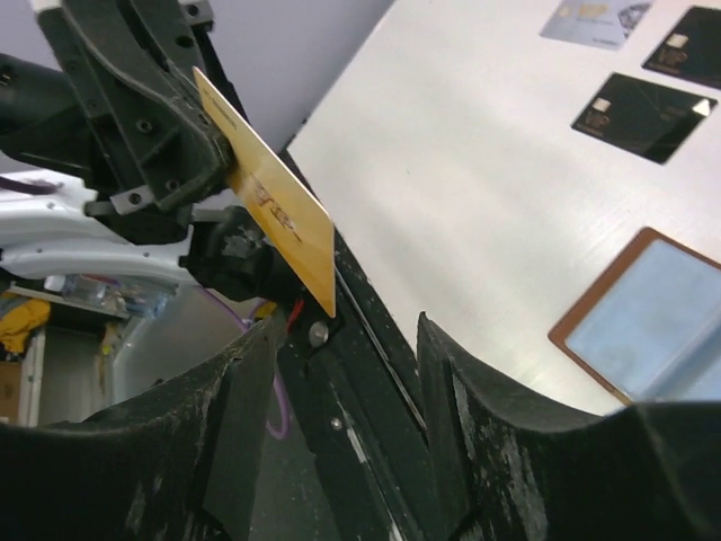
the black card @ 647,118 approach depth from the fingertips: 219 mm.
the black card @ 647,118 lateral offset from jaws: 222 mm right.
measured fingertip distance to the gold card @ 286,211: 44 mm.
